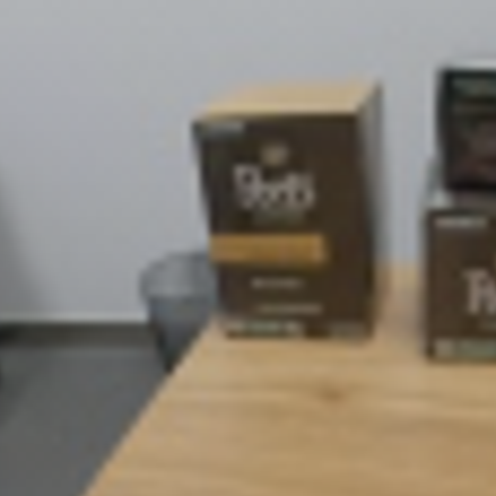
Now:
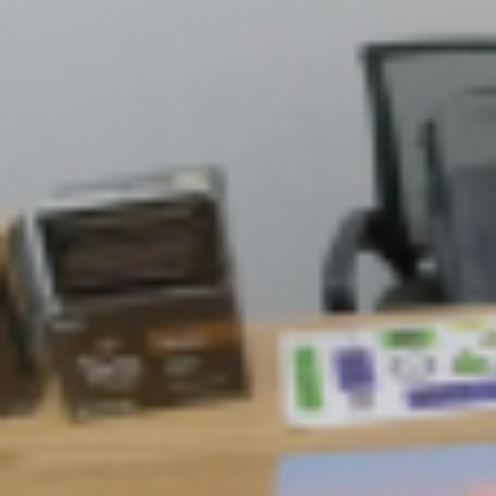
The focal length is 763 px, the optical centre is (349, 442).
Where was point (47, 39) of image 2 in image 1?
out of view
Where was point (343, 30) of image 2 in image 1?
out of view
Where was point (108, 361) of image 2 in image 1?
out of view
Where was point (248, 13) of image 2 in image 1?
out of view
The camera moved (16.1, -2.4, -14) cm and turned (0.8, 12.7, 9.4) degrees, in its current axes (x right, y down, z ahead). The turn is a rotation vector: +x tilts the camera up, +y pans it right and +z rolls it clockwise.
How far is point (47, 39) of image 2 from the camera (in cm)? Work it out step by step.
Match in image 1: out of view, so can't triangulate
Estimated depth ≈ 147.0 cm
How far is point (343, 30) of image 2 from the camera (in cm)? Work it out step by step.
Match in image 1: out of view, so can't triangulate
Estimated depth ≈ 153.3 cm
